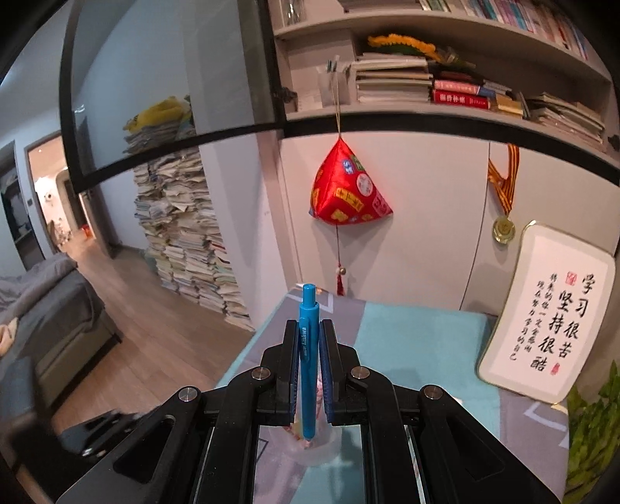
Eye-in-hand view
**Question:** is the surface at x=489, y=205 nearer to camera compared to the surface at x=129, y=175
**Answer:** Yep.

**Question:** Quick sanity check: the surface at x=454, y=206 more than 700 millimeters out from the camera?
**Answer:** Nope.

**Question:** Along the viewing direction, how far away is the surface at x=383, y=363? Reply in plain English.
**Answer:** Looks like 336 millimeters.

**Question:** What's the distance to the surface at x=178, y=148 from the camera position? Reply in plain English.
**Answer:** It's 331 millimeters away.

